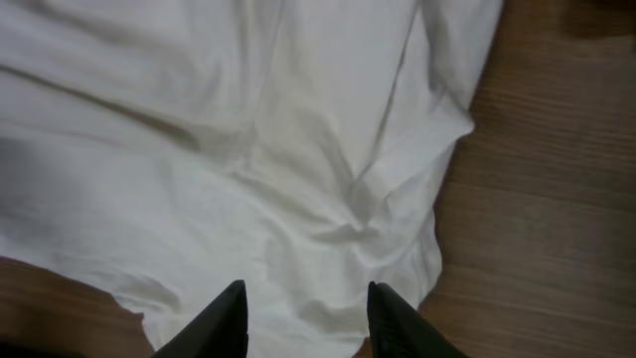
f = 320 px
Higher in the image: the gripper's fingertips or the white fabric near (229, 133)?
the white fabric near (229, 133)

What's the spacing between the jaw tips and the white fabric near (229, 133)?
151 mm

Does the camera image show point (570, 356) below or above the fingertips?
below

